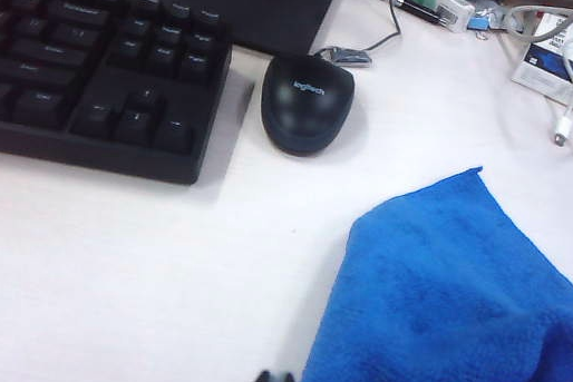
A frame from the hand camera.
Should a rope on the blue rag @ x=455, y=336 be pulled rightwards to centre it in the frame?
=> no
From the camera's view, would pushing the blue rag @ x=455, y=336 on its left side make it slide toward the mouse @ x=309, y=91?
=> no
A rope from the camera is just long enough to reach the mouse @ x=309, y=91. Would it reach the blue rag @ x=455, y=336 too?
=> yes
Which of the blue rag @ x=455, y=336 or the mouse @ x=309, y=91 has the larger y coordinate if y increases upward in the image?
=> the mouse
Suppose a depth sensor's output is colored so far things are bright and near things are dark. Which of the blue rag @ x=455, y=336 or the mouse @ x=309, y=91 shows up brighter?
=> the mouse
